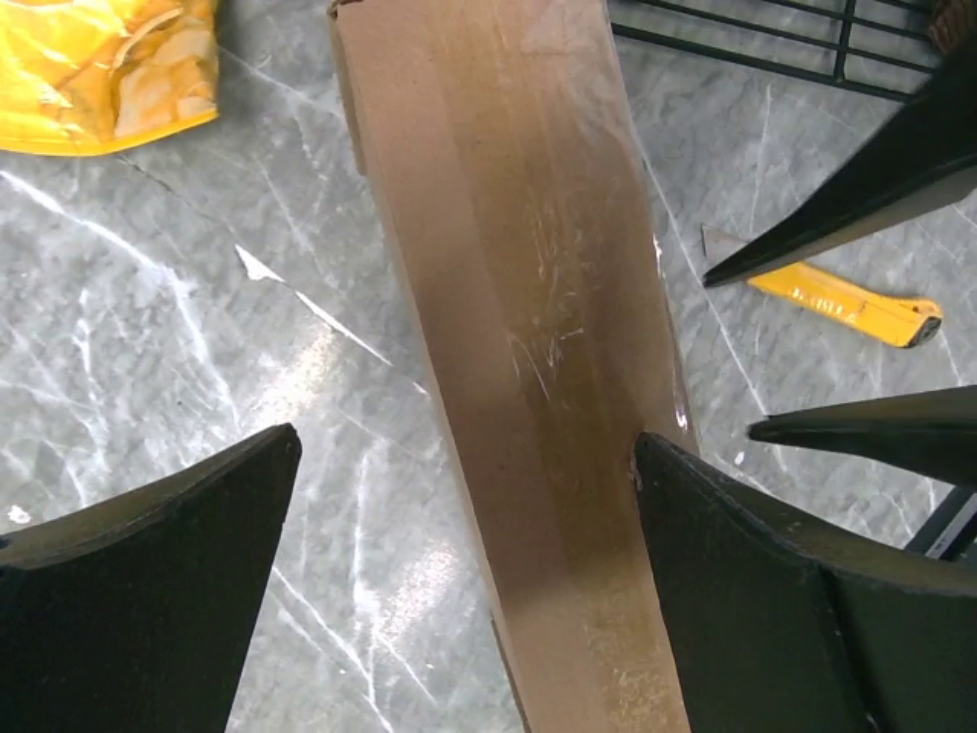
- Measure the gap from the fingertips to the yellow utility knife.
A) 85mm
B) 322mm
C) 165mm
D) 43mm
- B)
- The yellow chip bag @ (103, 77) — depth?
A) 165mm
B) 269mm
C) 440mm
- B)
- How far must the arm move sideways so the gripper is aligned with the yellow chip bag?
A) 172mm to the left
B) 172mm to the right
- A)
